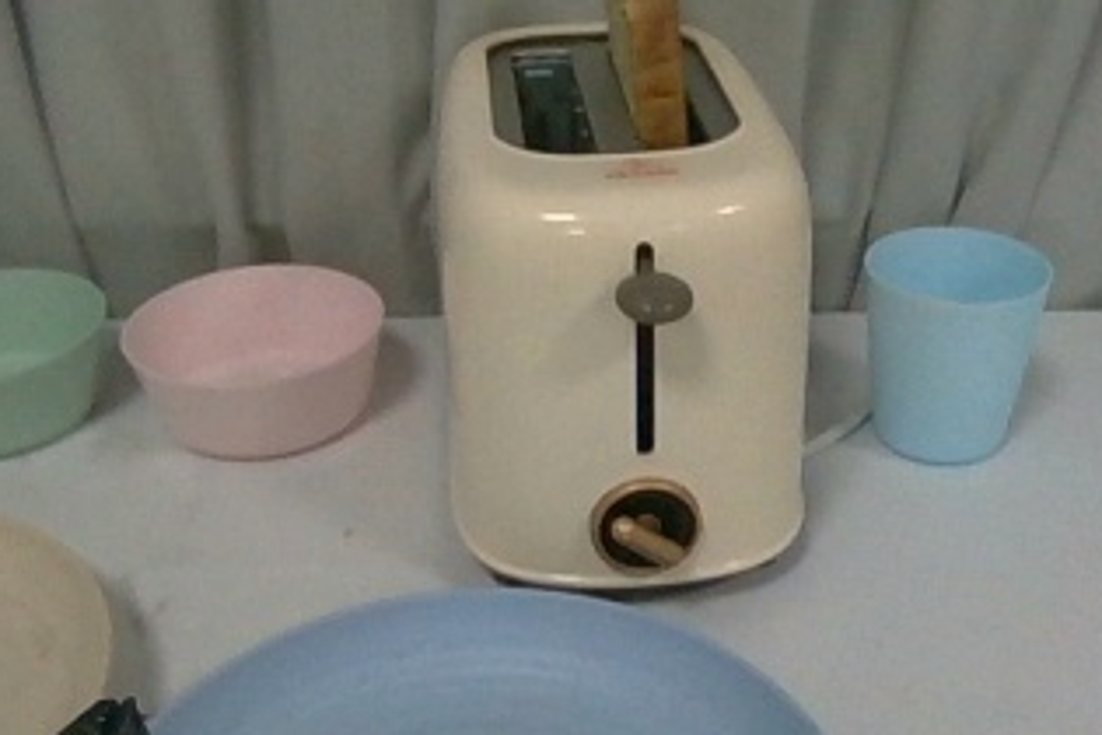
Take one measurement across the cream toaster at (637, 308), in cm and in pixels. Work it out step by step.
Actual span ≈ 12.4 cm
Endpoints: (446, 308), (806, 308)
Span in the image = 806 - 446 = 360 px
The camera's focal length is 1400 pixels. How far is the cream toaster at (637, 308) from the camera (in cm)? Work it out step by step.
Depth = focal length · actual span / span in the image = 1400 · 12.4 / 360 = 48.2 cm
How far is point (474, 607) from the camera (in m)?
0.481
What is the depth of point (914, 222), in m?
0.673
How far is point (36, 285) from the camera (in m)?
0.673
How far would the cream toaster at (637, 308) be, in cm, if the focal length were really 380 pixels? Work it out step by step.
Depth = focal length · actual span / span in the image = 380 · 12.4 / 360 = 13.1 cm
